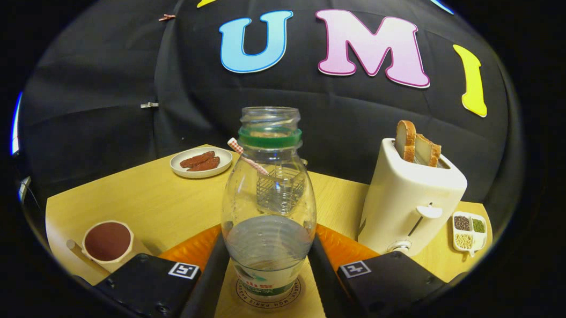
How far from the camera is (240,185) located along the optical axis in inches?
3.64

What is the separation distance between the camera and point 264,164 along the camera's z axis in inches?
3.54

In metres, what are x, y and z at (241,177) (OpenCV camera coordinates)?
(-0.022, 0.012, 0.093)

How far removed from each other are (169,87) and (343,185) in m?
1.001

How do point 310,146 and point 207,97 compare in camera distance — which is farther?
point 207,97

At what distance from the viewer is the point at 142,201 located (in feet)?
1.033

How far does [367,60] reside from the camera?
0.381 m

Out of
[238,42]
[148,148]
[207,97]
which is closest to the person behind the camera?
[238,42]

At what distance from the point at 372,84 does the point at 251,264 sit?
517mm

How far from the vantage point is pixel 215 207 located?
13.36 inches

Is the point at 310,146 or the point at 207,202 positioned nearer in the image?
the point at 207,202

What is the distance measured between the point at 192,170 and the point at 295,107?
38.2cm

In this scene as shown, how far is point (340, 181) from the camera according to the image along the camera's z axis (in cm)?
43.5

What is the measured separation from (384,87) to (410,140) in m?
0.307

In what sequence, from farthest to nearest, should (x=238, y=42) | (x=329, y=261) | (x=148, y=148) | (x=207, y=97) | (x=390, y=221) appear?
(x=148, y=148) > (x=207, y=97) > (x=238, y=42) > (x=390, y=221) > (x=329, y=261)

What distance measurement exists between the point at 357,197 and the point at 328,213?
0.288 ft

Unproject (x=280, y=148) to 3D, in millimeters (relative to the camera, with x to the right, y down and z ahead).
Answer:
(-1, -6, 88)

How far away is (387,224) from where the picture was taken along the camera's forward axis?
17.1 centimetres

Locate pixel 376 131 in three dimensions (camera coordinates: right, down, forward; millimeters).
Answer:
(268, -88, 444)

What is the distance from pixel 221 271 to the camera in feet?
0.266

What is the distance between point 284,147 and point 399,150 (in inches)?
8.62

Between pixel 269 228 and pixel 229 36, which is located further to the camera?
pixel 229 36

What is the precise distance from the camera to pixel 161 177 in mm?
443
